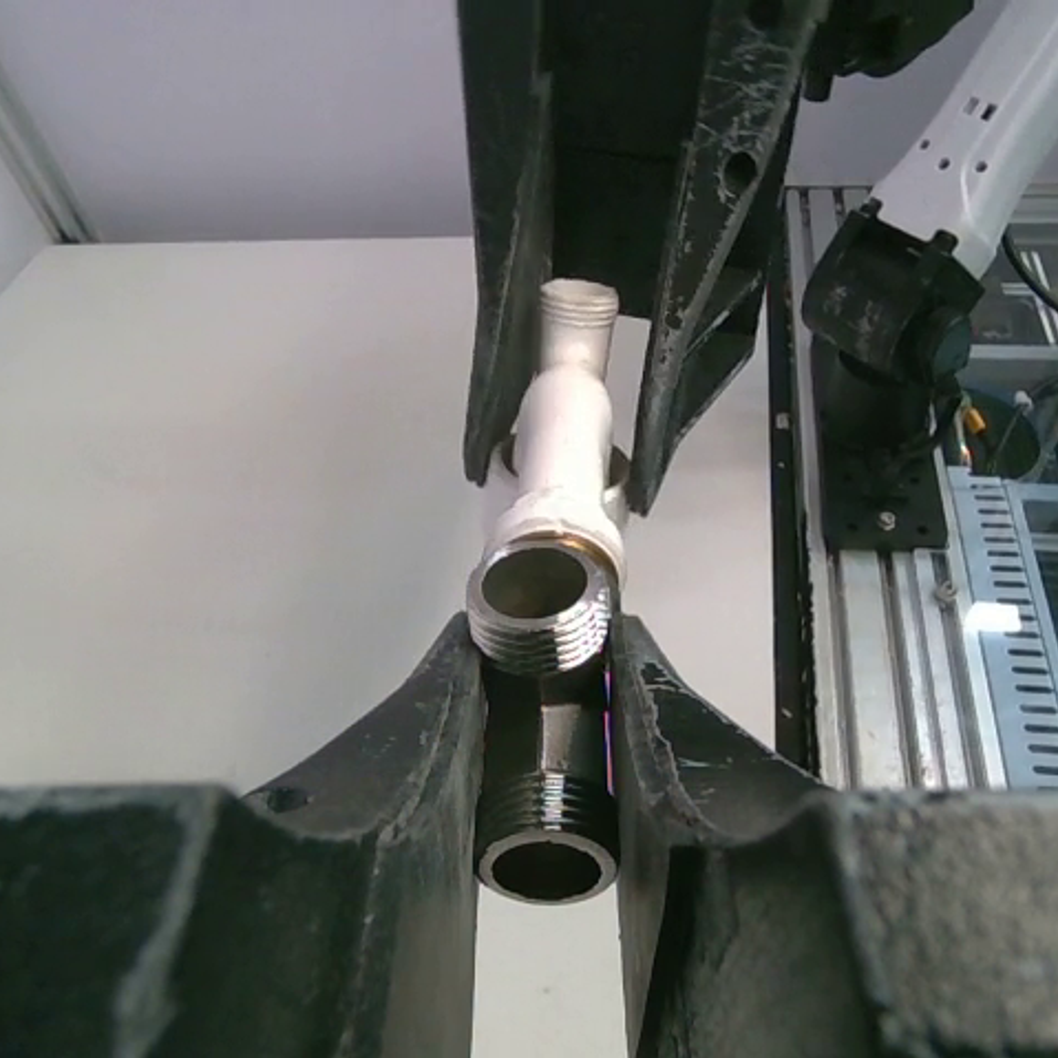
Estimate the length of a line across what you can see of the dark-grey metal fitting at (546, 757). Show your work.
True size ≈ 3.2 cm
Opposite edges: (546, 679), (546, 902)
Size in the image = 902 - 679 = 223 px
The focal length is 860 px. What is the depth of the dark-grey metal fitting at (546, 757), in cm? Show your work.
Distance = focal length × true size / size in the image = 860 × 3.2 / 223 = 12.3 cm
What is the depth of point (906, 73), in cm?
69.7
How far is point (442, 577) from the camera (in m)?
0.535
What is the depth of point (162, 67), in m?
0.759
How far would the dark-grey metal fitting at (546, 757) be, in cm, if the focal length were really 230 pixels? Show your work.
Distance = focal length × true size / size in the image = 230 × 3.2 / 223 = 3.3 cm
